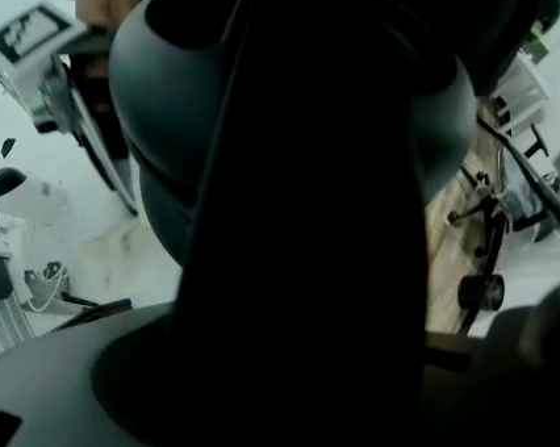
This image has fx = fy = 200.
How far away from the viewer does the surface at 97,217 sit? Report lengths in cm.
Approximately 20.2 centimeters

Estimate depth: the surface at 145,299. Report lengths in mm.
Approximately 201 millimeters

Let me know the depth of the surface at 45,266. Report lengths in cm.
Approximately 16.8 centimeters

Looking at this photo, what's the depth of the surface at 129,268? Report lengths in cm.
Approximately 20.2 centimeters

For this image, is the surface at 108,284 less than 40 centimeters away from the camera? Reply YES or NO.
YES

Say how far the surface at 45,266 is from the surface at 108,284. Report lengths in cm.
Approximately 13.2 centimeters

